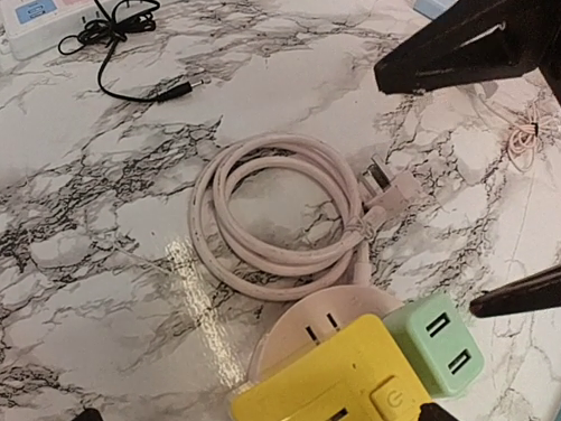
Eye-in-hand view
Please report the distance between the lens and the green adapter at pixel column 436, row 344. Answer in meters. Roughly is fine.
About 0.13 m from the camera.
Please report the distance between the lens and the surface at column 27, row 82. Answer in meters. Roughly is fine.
About 0.25 m from the camera.
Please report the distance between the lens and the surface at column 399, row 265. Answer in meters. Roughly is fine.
About 0.24 m from the camera.
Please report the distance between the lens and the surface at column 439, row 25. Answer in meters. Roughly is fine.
About 0.10 m from the camera.
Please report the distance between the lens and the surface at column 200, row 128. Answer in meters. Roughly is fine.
About 0.25 m from the camera.
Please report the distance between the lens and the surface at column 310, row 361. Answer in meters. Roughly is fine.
About 0.11 m from the camera.
